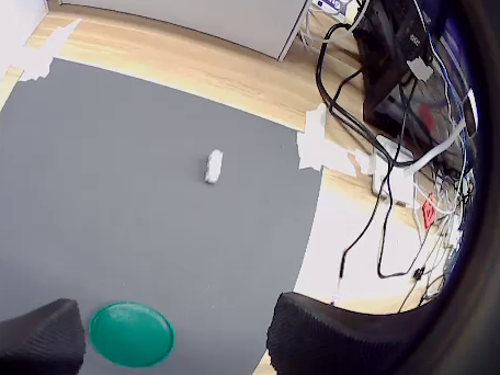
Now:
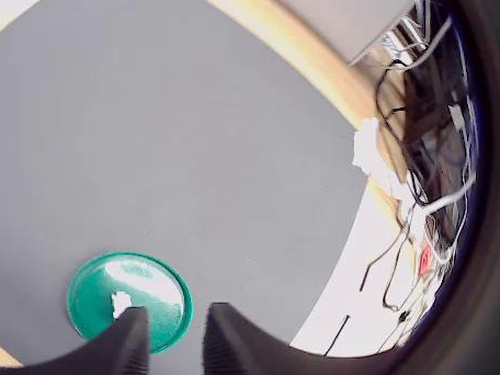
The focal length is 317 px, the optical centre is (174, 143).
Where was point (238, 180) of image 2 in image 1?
[180, 230]
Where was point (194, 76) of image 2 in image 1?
[122, 158]
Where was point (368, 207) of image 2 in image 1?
[328, 200]
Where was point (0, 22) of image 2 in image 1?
out of view
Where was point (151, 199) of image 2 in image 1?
[120, 264]
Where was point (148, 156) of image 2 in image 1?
[108, 236]
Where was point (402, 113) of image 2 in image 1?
[358, 77]
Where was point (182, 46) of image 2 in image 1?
[106, 134]
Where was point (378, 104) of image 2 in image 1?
[323, 86]
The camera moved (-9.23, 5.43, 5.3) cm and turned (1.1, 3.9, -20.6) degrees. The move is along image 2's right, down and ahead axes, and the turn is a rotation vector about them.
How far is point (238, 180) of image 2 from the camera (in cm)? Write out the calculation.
Same point in image 1: (180, 230)
Lens distortion: small
With the camera's turn undone = (180, 230) rotated by (-1.1, -3.9, 20.6) degrees = (126, 229)
Disparity in x = 126 - 238 = -112 px
Pixels from centre = 126 - 174 = -48 px
Depth = (focal length · move right - pixels from centre · move ahead) / disparity = (317 · (-9.23) - (-48) · 5.3) / (-112) = (-2925.91 - (-254.4)) / (-112) = -2671.51 / (-112) = 23.9 cm
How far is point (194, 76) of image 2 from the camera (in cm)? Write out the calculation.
Same point in image 1: (122, 158)
Lens distortion: small
With the camera's turn undone = (122, 158) rotated by (-1.1, -3.9, 20.6) degrees = (97, 141)
Disparity in x = 97 - 194 = -97 px
Pixels from centre = 97 - 174 = -77 px
Depth = (focal length · move right - pixels from centre · move ahead) / disparity = (317 · (-9.23) - (-77) · 5.3) / (-97) = (-2925.91 - (-408.1)) / (-97) = -2517.81 / (-97) = 26.0 cm
